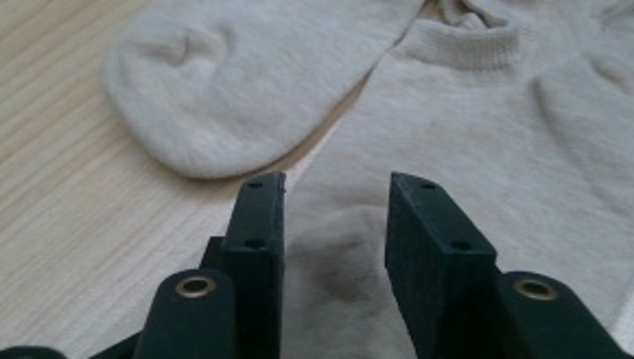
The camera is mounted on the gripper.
[request] Check if the spot at pixel 597,112 is closer to camera than the spot at pixel 248,29. (Y/N)
[reply] Y
[request] need distance the spot at pixel 462,18 to the spot at pixel 374,285
Report lengths in centimetres. Round it. Reply in plain English.
[reply] As the crow flies, the spot at pixel 462,18 to the spot at pixel 374,285 is 11 cm.
[request] What's the distance from my viewpoint to the spot at pixel 374,285? Report lengths in centimetres. Round it. Reply in plain English.
[reply] The spot at pixel 374,285 appears at a camera distance of 10 cm.
[request] Give me the range from the camera to the spot at pixel 462,18. Report lengths in centimetres. Round it. Reply in plain English.
[reply] The spot at pixel 462,18 is at a depth of 17 cm.
[request] which of the spot at pixel 182,191 and the spot at pixel 248,33 does the camera see from farther away
Reply in plain English.
[reply] Of the spot at pixel 182,191 and the spot at pixel 248,33, the camera is farther from the spot at pixel 248,33.
[request] Please tell me the depth of the spot at pixel 451,149 as seen from the camera. Report lengths in centimetres. Round it. Reply in plain English.
[reply] Looking through the camera, the spot at pixel 451,149 is about 14 cm away.
[request] What distance separates the spot at pixel 451,149 from the spot at pixel 248,29? Report lengths in centimetres. Round it. Reply in plain English.
[reply] Measured point to point, the spot at pixel 451,149 and the spot at pixel 248,29 are 8 cm apart.
